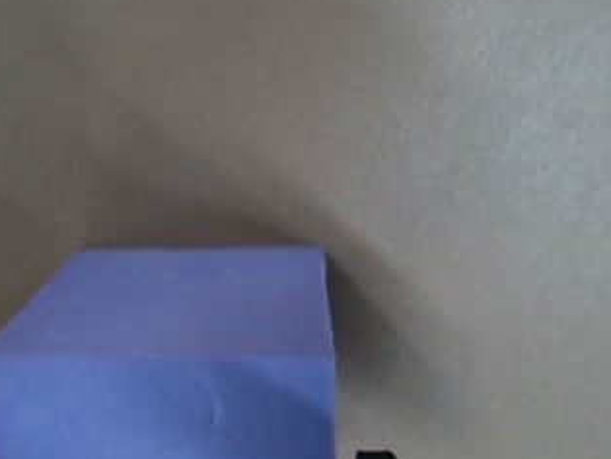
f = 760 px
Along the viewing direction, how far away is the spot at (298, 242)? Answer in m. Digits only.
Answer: 0.17
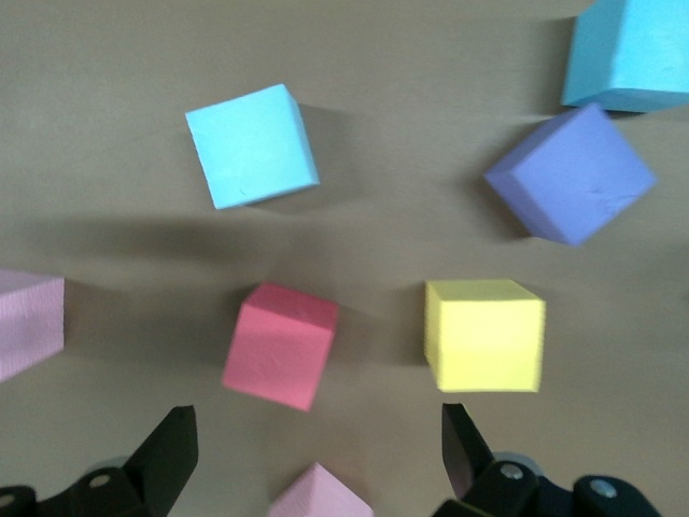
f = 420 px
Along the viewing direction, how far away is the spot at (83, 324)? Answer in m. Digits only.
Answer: 0.32
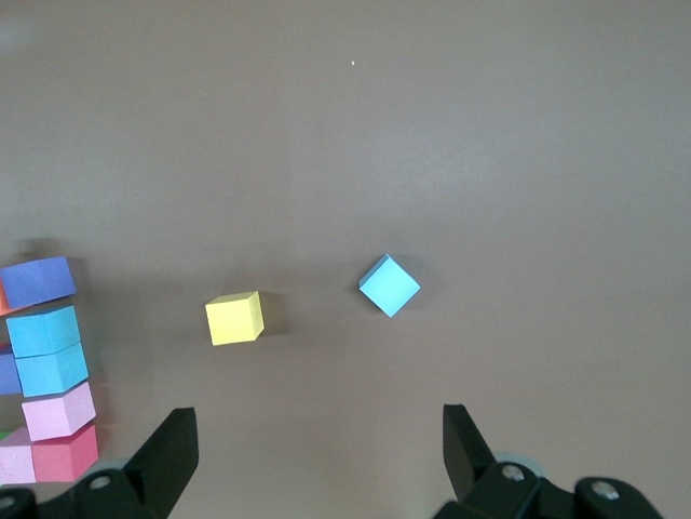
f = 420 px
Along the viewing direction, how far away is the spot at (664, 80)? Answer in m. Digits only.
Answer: 0.58
